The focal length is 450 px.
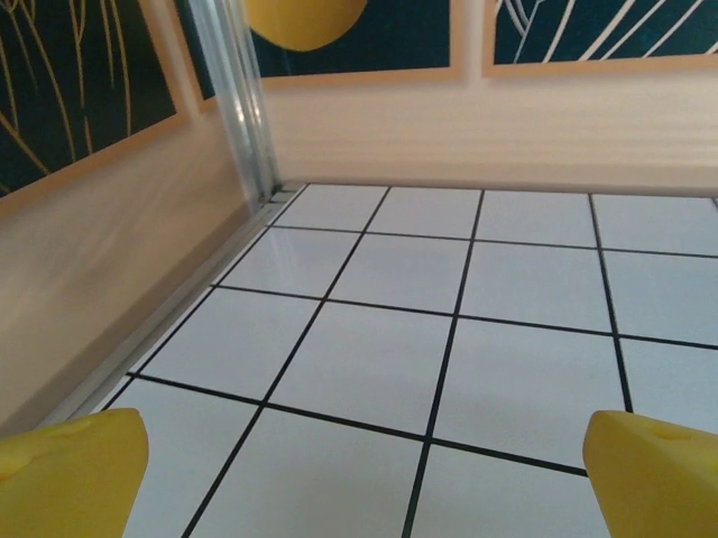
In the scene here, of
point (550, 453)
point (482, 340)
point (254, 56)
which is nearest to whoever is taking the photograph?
point (550, 453)

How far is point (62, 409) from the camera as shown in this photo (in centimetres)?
29.6

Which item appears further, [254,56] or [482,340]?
[254,56]

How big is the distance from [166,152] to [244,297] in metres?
0.183

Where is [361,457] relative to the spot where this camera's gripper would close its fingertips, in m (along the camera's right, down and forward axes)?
(0.001, 0.063, 0.136)

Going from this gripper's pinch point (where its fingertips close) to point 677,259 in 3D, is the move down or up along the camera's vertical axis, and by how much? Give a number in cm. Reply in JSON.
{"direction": "up", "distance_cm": 4.3}

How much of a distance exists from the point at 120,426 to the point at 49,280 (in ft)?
1.003

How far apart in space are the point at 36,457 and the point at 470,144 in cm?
46.7

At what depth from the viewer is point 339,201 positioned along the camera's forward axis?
1.570 feet

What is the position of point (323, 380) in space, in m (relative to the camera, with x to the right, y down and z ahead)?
(-0.021, 0.068, 0.276)

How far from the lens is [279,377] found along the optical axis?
0.283 metres

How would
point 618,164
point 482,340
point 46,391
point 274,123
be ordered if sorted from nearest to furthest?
point 482,340 < point 46,391 < point 618,164 < point 274,123

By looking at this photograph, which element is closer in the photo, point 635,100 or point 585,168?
point 635,100

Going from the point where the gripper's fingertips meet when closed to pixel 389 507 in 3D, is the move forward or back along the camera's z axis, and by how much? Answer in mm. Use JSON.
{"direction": "forward", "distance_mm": 113}

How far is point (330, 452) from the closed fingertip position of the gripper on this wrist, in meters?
0.154

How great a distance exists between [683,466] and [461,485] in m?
0.160

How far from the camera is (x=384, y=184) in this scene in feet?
1.743

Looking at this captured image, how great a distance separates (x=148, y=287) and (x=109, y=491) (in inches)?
14.50

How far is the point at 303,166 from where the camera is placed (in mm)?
554

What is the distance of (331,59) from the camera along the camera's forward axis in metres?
0.472

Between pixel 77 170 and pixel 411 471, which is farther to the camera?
pixel 77 170

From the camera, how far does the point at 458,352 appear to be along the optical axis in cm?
28.1

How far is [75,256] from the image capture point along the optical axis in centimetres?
34.7

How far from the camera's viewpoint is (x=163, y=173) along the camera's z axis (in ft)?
1.406

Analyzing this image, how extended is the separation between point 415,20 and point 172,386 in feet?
1.277

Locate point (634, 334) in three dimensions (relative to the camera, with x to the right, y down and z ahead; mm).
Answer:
(174, 40, 276)

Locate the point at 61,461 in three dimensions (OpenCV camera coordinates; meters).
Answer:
(-0.047, 0.030, 0.070)
